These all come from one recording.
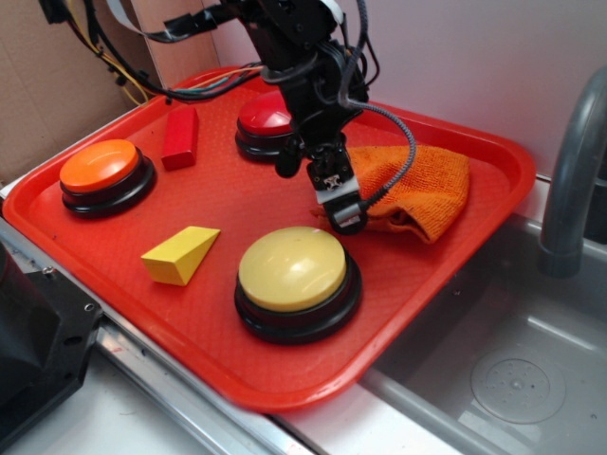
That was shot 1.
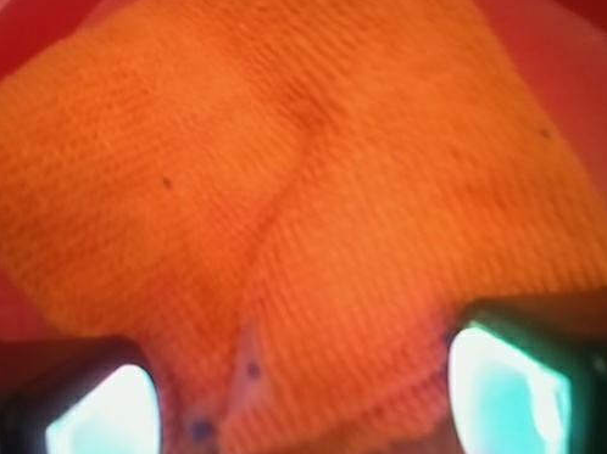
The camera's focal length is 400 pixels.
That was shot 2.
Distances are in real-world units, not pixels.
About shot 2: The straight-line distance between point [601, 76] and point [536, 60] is 1.6 cm.
